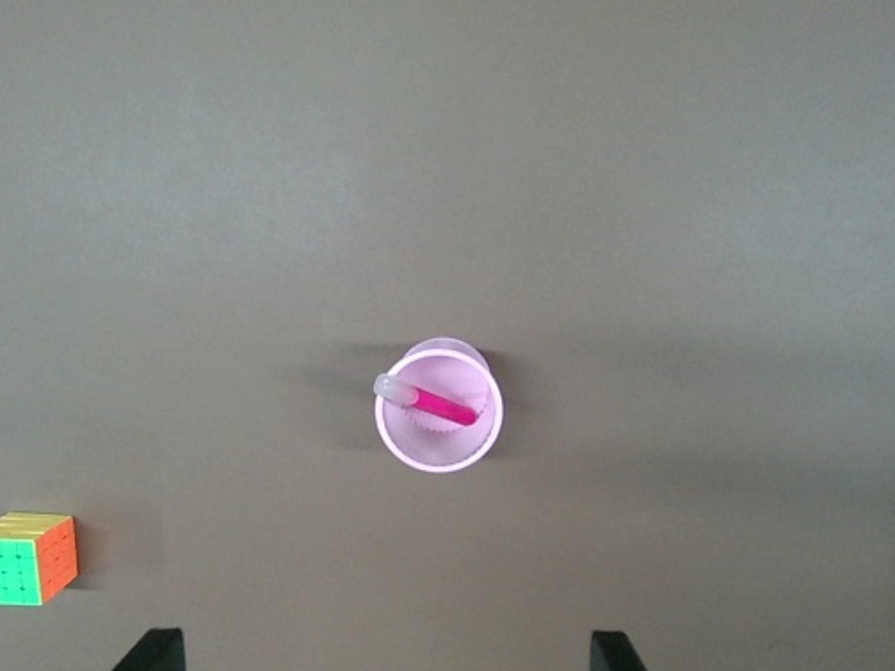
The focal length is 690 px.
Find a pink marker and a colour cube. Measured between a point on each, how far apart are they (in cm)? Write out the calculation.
Pink marker: at (388, 387), depth: about 47.6 cm
Colour cube: at (22, 557), depth: about 56.9 cm
Difference across the image: about 34.1 cm
Depth difference = 56.9 - 47.6 = 9.3 cm
Total distance = sqrt(difference across the image^2 + depth difference^2) = sqrt(34.1^2 + 9.3^2) = 35.3 cm
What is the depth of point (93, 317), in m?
0.582
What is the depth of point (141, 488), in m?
0.613
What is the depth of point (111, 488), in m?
0.614
